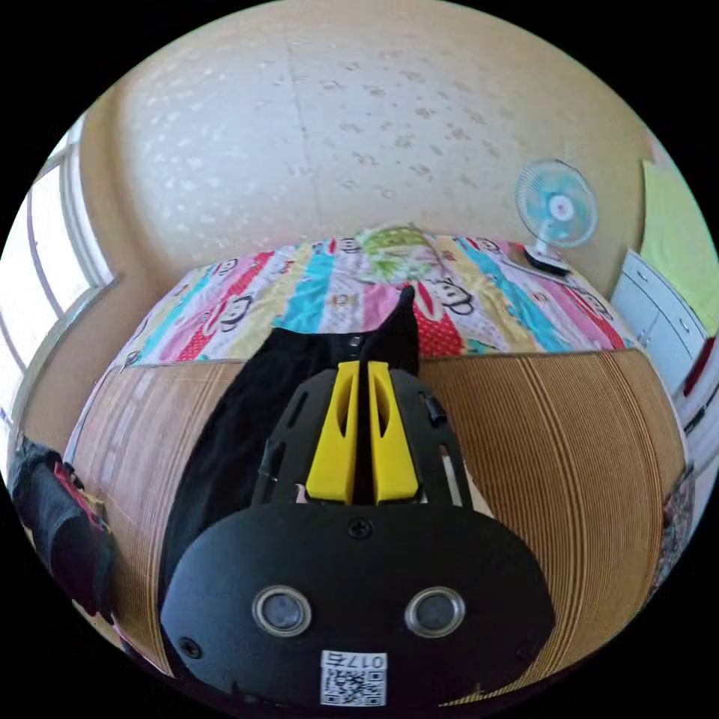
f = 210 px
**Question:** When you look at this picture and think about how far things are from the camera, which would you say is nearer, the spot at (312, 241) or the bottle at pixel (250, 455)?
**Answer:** No bottle visible.

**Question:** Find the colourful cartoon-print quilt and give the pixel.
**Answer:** (315, 277)

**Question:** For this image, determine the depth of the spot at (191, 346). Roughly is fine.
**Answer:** 0.49 metres.

